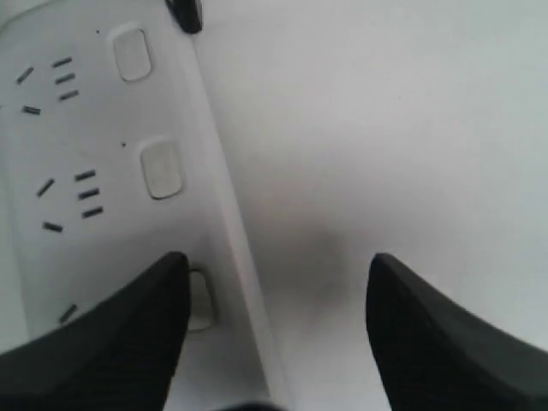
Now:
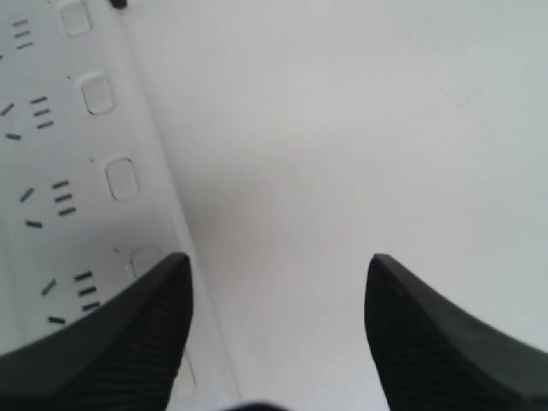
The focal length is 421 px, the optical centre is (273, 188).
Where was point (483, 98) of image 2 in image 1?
out of view
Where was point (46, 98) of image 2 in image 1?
[96, 176]
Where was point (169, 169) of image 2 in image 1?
[256, 264]
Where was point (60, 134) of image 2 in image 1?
[113, 228]
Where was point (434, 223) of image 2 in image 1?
out of view
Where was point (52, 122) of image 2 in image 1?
[103, 212]
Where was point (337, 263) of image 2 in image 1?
out of view
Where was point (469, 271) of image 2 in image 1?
out of view
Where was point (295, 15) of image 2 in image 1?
[442, 38]
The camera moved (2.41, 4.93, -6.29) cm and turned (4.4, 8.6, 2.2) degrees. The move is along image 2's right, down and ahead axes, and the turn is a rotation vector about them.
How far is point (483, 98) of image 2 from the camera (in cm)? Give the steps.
In image 1: out of view, so can't triangulate
Estimated depth ≈ 21.9 cm
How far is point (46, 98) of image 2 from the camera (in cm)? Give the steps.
In image 1: (96, 176)
Lens distortion: small
Without the rotation = (96, 176) rotated by (-4.4, -8.6, -2.2) degrees = (16, 217)
Parallax in y = 217 - 98 = 119 px
Pixels from centre = 217 - 188 = 29 px
Depth = (focal length × move down - pixels from centre × move ahead) / parallax = (421 × 4.93 - 29 × (-6.29)) / 119 = (2075.53 - (-182.41)) / 119 = 2257.94 / 119 = 19.0 cm
